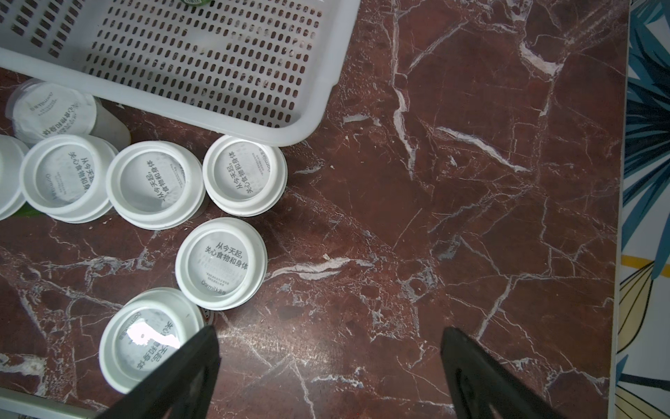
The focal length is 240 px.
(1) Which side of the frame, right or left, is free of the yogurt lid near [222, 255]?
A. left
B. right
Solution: B. right
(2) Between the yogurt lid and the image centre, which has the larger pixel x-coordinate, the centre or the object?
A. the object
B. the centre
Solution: B. the centre
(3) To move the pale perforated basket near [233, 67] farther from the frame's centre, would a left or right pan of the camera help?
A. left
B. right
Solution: B. right
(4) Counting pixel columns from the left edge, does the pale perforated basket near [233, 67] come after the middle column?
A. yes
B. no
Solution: B. no
